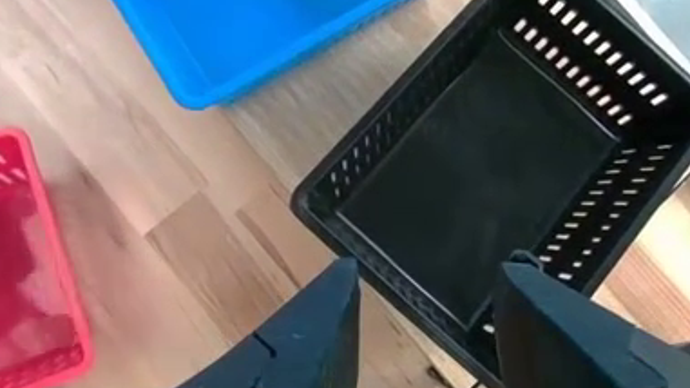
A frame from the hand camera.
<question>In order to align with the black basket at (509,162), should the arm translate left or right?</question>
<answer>right</answer>
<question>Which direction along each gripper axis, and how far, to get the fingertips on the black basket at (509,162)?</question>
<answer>5.9 centimetres right, 4.1 centimetres down, 19.1 centimetres forward</answer>
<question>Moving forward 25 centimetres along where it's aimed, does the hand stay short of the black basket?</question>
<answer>no</answer>
